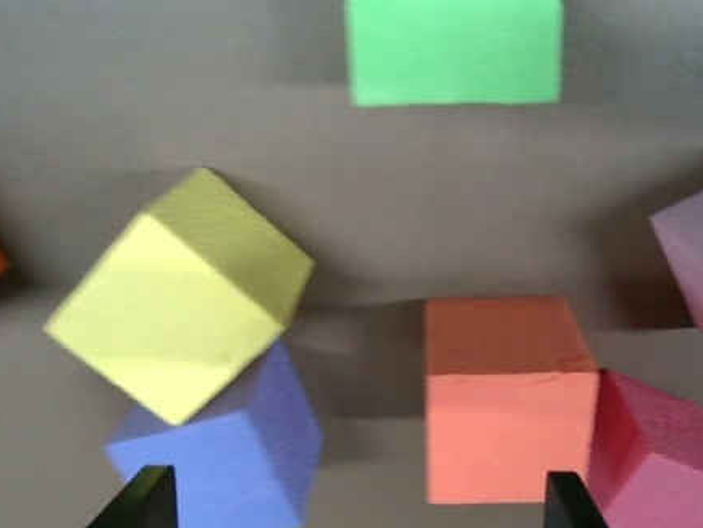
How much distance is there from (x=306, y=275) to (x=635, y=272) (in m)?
0.140

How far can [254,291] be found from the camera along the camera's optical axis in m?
0.220

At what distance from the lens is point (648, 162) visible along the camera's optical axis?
0.241m

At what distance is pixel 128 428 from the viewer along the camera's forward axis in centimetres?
25.3

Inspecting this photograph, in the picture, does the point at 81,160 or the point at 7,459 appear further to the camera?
the point at 7,459

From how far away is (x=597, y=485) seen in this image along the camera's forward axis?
251mm

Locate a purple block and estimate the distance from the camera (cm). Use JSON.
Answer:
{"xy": [218, 460], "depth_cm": 24.2}

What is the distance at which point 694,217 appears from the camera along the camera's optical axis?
230 mm

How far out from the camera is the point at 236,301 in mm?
215

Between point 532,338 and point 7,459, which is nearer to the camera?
point 532,338

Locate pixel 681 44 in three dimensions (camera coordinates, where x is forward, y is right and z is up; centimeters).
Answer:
(22.3, 12.3, 8.2)

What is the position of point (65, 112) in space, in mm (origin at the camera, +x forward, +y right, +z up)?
(256, -113, 60)

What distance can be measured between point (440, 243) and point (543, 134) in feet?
0.199

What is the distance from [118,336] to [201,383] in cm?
3.3

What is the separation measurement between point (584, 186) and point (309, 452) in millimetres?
166

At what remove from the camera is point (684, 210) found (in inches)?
9.40

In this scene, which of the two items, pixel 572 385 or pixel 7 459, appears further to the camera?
pixel 7 459

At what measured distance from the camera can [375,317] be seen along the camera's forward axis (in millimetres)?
279
